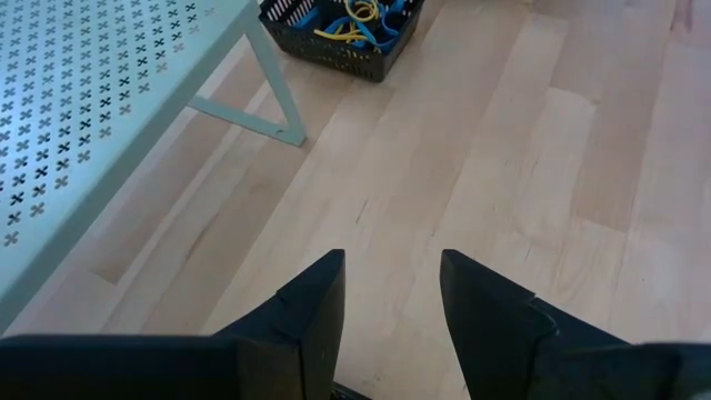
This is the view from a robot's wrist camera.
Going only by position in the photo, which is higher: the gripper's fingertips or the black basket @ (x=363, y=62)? The black basket @ (x=363, y=62) is higher in the photo.
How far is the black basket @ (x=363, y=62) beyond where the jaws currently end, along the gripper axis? The approach-axis offset between the TCP and the black basket @ (x=363, y=62) is 0.287 m.
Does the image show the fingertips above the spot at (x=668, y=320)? Yes.
